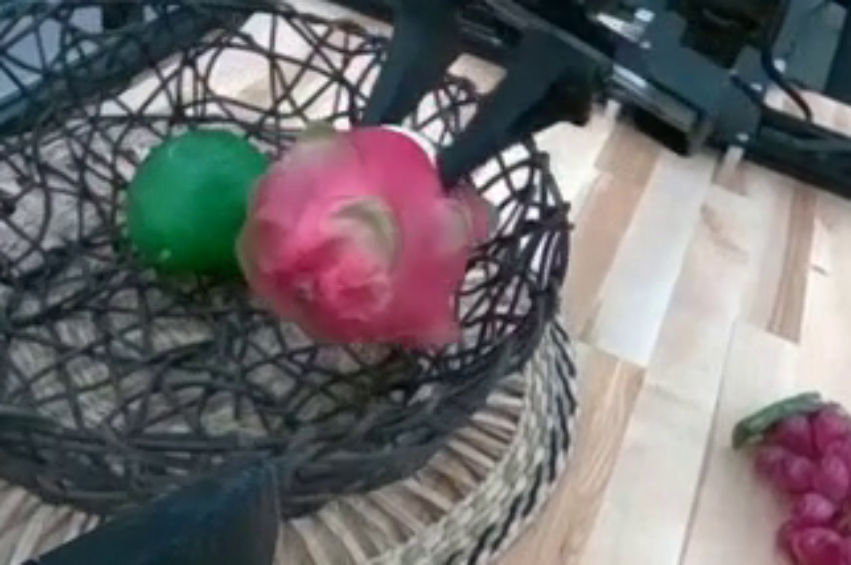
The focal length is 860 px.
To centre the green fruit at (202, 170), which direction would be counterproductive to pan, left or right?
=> Right
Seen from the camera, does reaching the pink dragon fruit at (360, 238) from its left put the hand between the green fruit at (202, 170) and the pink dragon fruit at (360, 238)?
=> Yes
